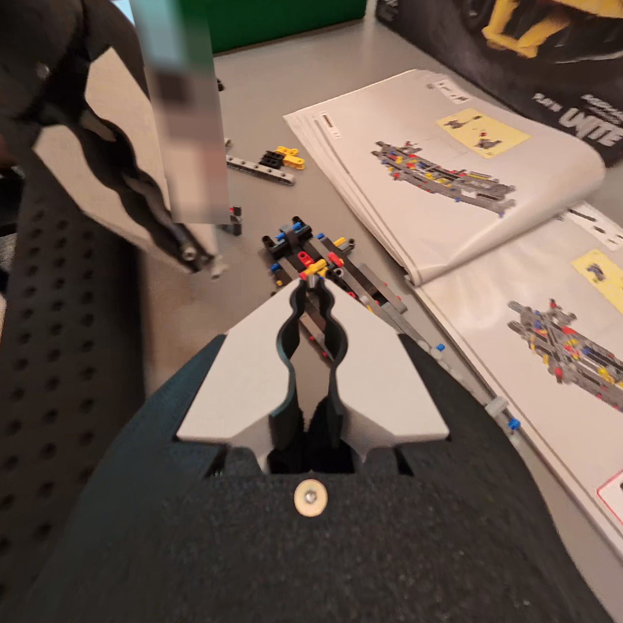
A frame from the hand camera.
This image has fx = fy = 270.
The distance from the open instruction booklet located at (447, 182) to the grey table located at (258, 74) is 301 millimeters.
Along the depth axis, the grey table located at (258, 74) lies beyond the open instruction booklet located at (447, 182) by 108 millimeters.
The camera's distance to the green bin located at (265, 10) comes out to 364 millimeters.
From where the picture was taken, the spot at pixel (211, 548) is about 44 millimeters away.
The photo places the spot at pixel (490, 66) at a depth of 306 millimeters.
